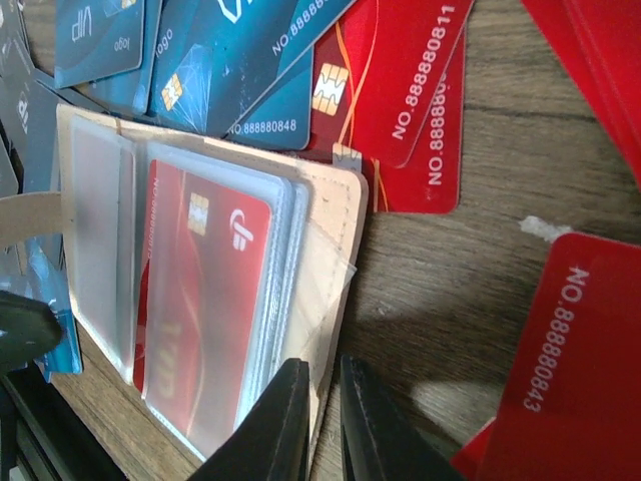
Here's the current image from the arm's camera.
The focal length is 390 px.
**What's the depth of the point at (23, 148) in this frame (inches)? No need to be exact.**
~9in.

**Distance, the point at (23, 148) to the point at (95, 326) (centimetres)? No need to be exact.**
~13cm.

